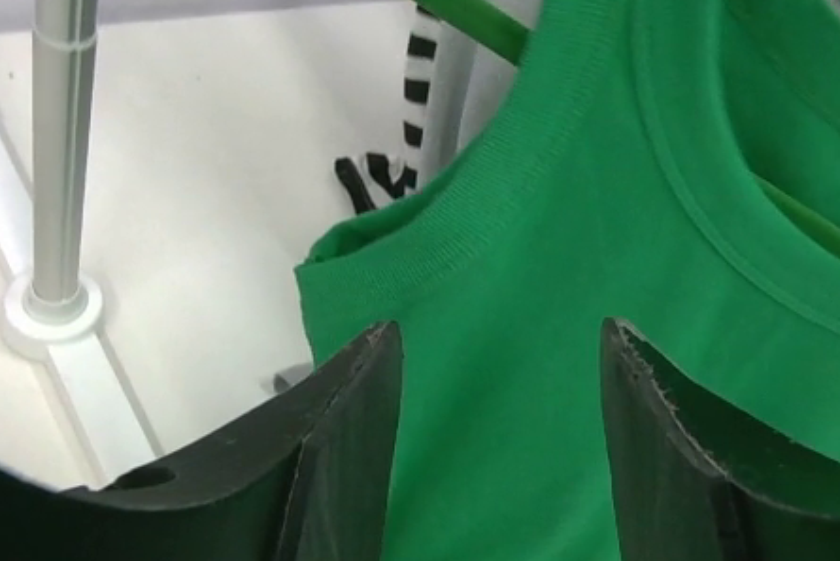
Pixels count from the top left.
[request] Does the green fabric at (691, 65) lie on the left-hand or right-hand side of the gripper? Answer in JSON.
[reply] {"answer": "right"}
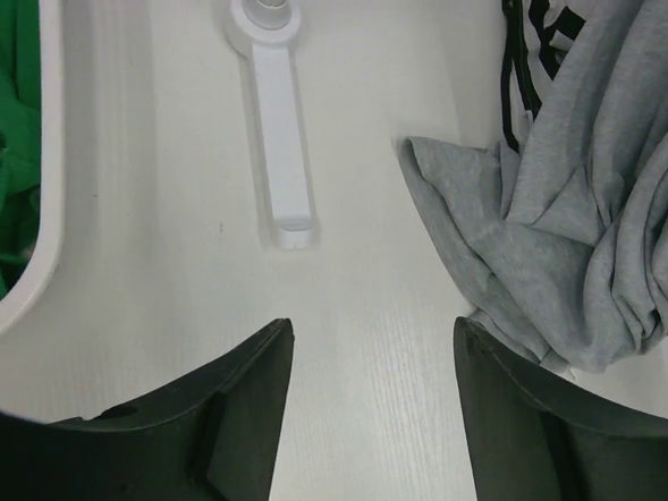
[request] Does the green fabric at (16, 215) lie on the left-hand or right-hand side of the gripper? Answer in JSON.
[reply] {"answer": "left"}
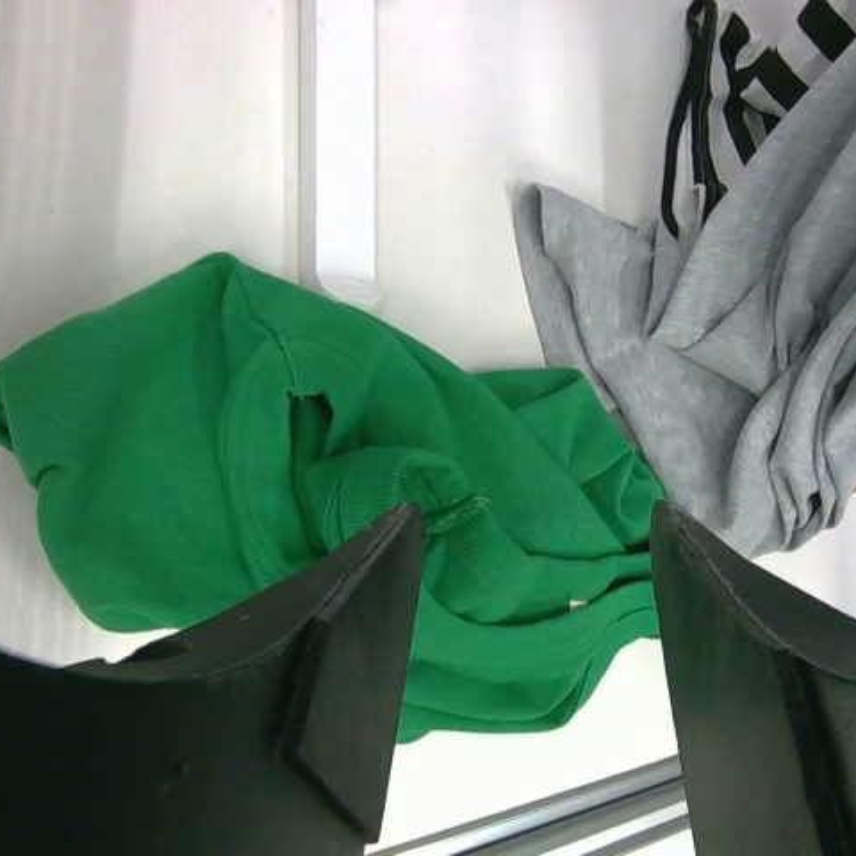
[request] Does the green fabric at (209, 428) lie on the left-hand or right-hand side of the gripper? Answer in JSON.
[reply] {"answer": "left"}
